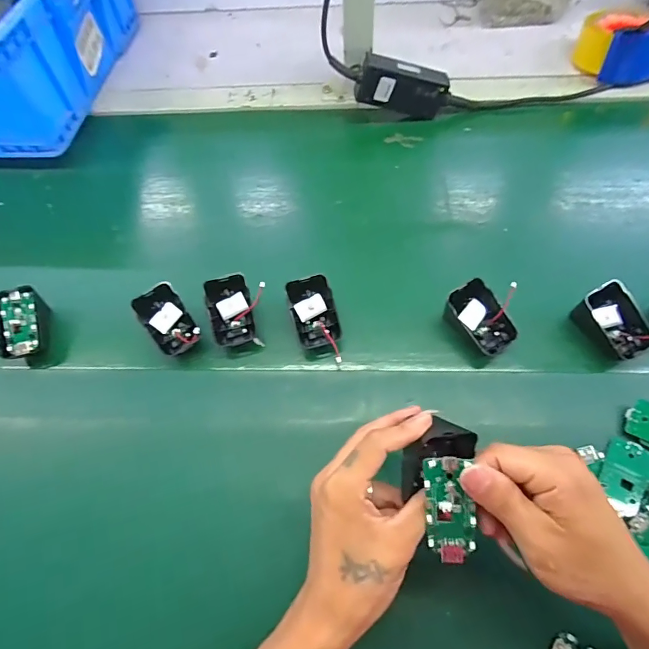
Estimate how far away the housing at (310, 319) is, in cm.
41.6
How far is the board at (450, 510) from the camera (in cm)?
26.7
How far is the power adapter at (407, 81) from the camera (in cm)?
55.0
